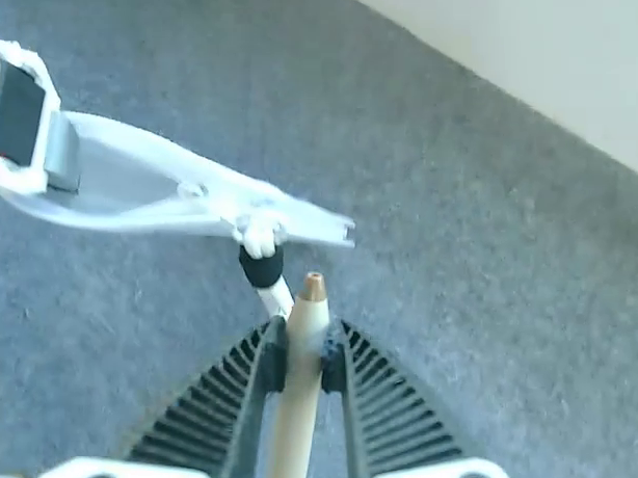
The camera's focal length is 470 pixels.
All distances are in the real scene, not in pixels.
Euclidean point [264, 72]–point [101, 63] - 166mm
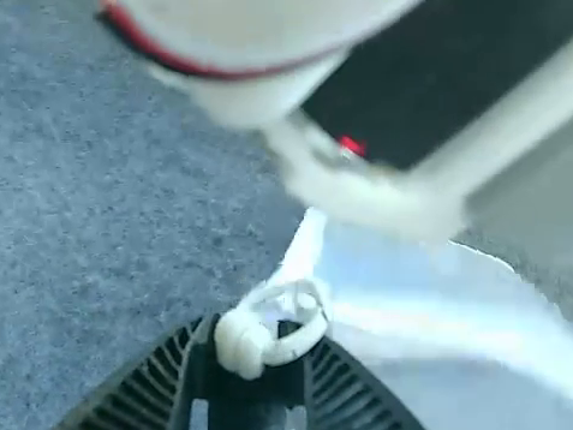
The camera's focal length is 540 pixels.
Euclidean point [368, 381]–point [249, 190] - 271mm
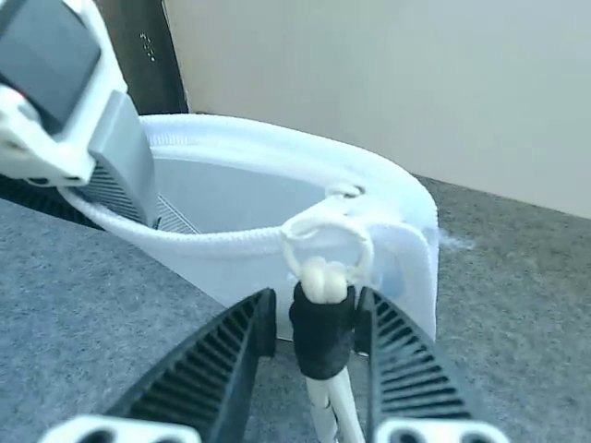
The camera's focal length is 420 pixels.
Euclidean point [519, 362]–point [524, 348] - 14mm
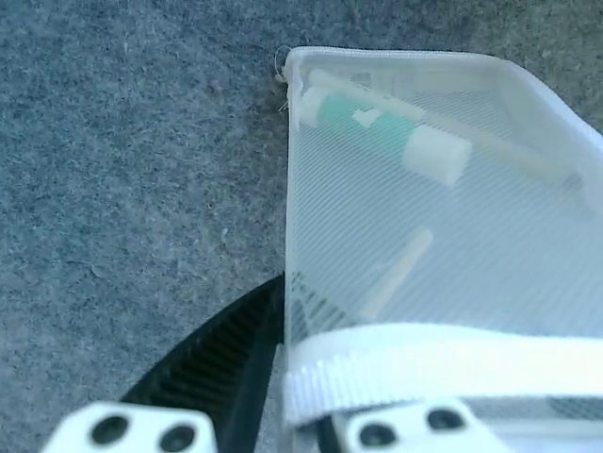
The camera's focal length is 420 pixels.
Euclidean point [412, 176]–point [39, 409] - 268mm
